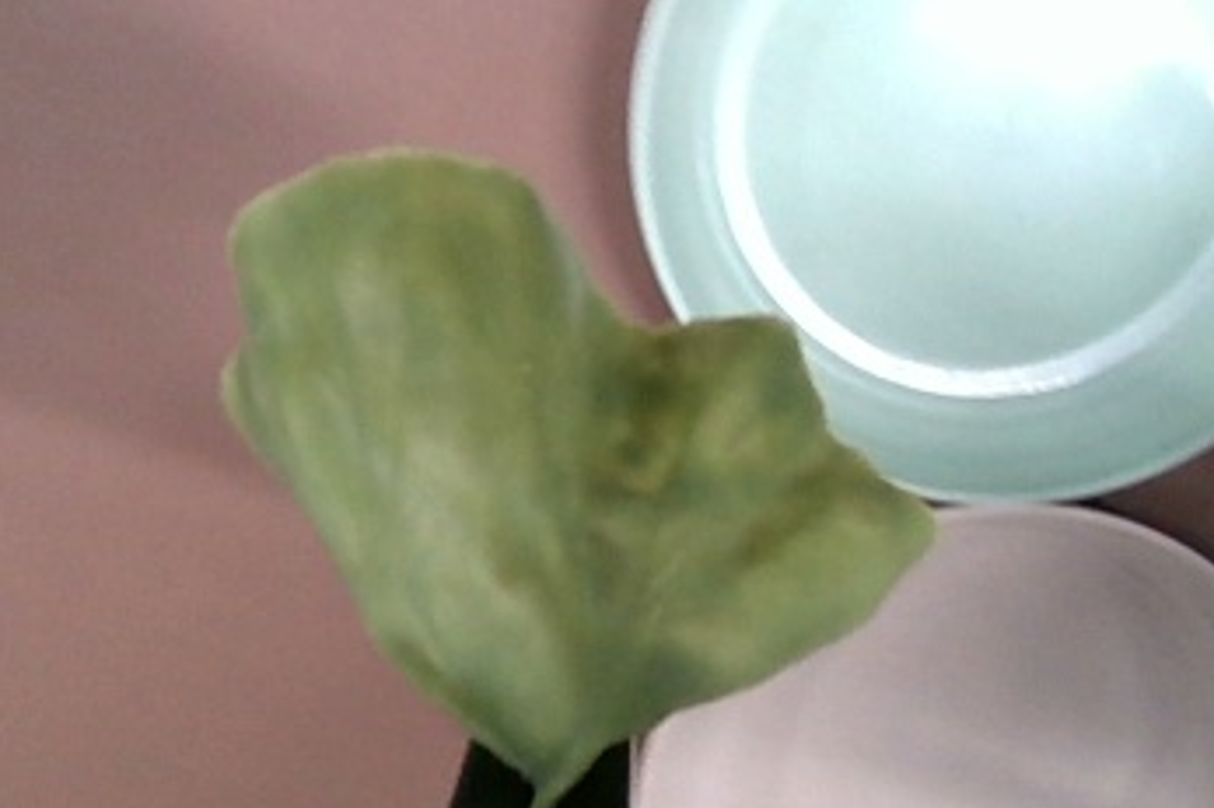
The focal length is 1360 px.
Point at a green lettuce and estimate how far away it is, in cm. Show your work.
Position in the image: (596, 522)
Edge pixels: (340, 162), (736, 687)
Span in the image = √((736 − 340)² + (687 − 162)²) = 658 px
Physical span ≈ 7.1 cm
Depth = focal length × physical span ÷ span in the image = 1360 × 7.1 ÷ 658 = 14.7 cm
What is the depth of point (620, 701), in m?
0.144
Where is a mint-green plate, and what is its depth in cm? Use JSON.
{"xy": [1030, 89], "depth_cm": 34.3}
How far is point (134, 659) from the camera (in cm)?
38.3
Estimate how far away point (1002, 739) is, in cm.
39.8
